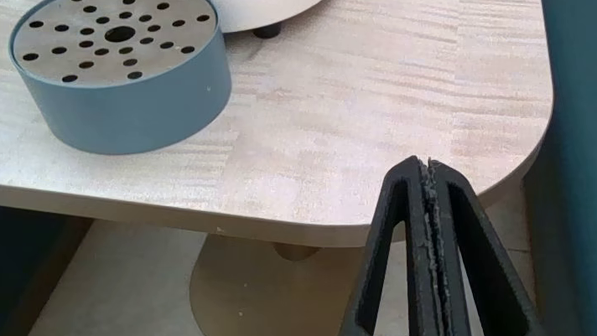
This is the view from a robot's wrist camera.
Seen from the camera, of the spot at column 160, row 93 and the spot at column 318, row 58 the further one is the spot at column 318, row 58.
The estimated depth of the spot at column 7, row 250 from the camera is 0.990 m.
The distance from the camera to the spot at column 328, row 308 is 1.073 m.
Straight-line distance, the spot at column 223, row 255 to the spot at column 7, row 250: 0.388 m.
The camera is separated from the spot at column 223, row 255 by 1.182 m.
